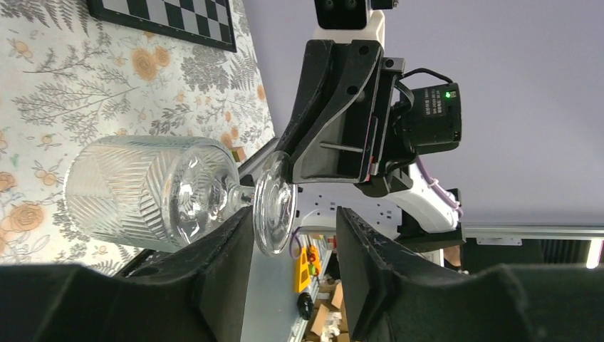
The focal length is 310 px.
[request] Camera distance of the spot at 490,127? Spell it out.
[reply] Seventy-one centimetres.
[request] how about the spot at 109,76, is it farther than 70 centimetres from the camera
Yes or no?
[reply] No.
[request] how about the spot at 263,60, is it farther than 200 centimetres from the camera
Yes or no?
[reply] No.
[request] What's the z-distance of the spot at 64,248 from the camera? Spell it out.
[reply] Thirty-three centimetres.
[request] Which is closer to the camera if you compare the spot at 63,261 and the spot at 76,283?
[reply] The spot at 76,283.
